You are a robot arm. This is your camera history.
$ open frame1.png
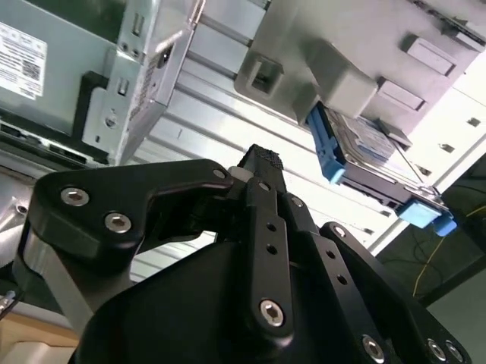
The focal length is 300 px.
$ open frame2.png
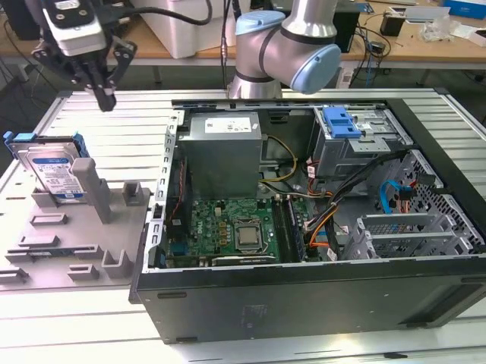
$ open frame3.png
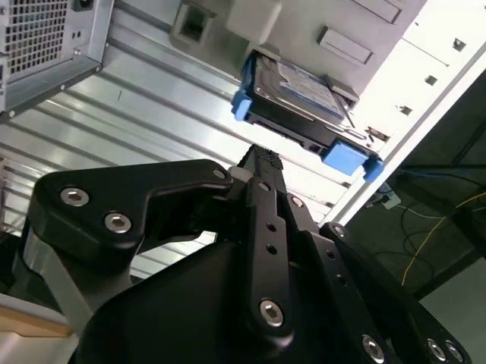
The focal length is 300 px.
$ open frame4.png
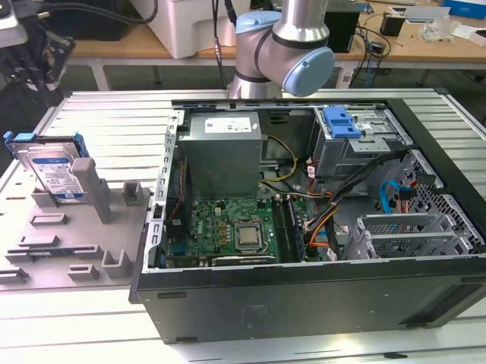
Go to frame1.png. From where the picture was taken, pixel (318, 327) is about 7.6cm away.
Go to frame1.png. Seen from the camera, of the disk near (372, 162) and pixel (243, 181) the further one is the disk near (372, 162).
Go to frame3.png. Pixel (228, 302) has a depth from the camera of 7.3cm.
